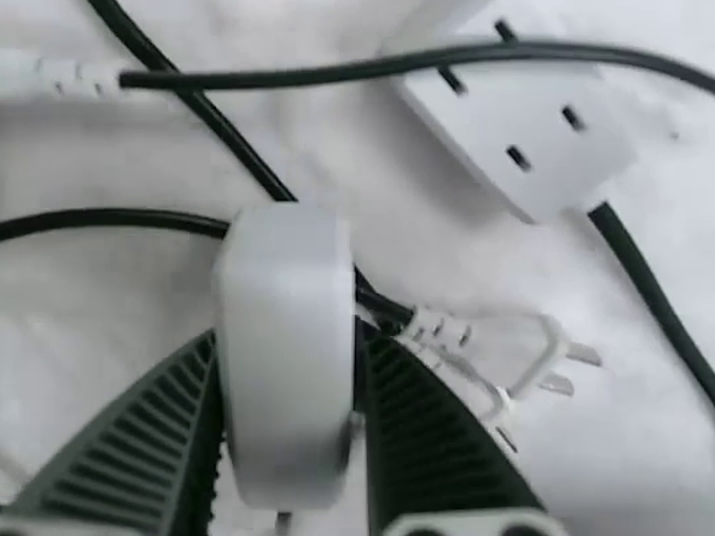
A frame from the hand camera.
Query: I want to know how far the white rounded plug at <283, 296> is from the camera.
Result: 9.8 cm
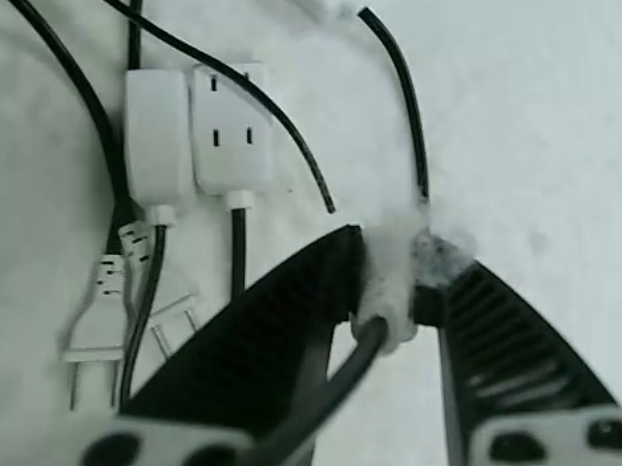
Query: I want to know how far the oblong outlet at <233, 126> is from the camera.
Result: 22.7 cm
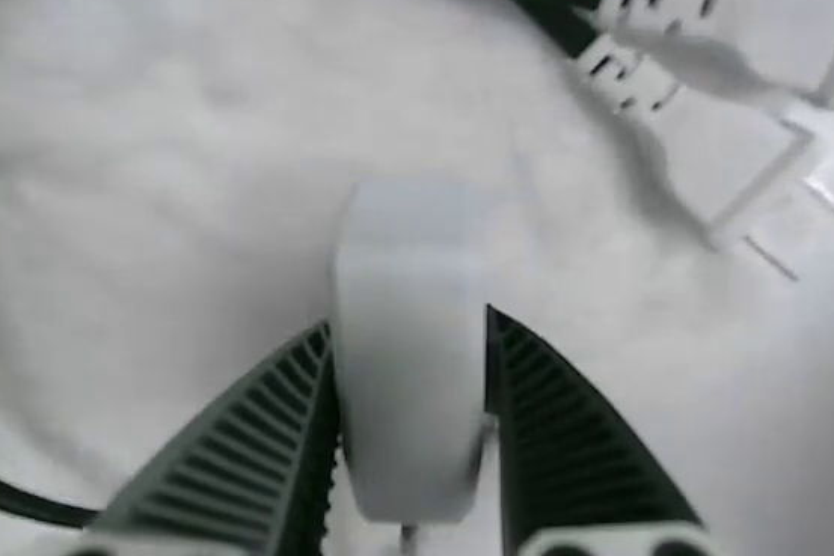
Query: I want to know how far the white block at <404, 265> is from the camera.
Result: 9.7 cm
